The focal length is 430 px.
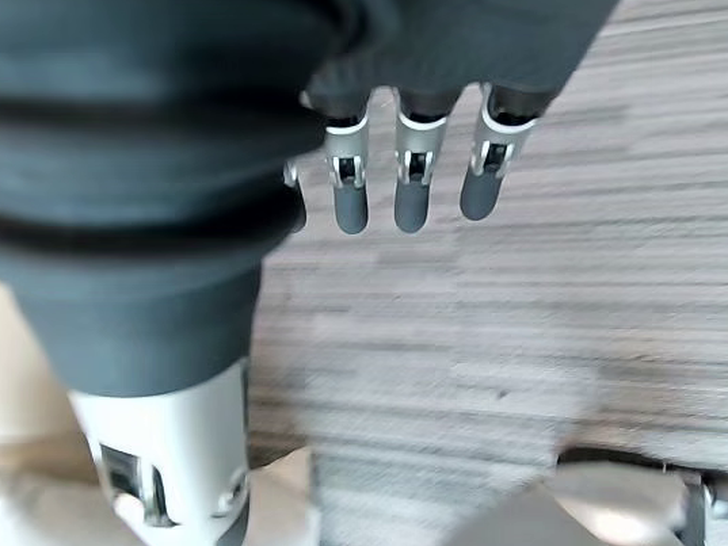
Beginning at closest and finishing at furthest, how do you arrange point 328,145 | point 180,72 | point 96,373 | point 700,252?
point 180,72, point 96,373, point 328,145, point 700,252

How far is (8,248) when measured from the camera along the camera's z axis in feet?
0.158

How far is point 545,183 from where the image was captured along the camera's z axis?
2.291 feet

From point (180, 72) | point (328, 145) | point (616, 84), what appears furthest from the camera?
point (616, 84)

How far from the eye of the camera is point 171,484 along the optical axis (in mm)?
86

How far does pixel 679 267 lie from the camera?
623mm

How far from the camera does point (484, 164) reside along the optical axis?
166mm

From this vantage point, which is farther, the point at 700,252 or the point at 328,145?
the point at 700,252

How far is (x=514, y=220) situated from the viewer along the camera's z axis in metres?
0.691

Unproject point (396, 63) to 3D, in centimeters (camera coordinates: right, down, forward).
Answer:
(0.5, -3.5, 7.8)

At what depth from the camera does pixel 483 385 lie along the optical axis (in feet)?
2.060

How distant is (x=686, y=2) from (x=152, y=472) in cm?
95.7

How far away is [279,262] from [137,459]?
0.691 metres

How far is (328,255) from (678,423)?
0.540 metres

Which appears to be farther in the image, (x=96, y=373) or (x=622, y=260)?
(x=622, y=260)

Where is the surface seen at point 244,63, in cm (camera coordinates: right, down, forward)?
(-1.3, -2.3, 4.9)

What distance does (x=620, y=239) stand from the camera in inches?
25.60

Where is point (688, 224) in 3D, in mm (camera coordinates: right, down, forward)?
(441, -64, 637)

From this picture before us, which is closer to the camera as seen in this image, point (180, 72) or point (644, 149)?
point (180, 72)

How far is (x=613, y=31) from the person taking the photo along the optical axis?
746 millimetres

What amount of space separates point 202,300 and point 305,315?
665mm

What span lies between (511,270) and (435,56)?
629 millimetres
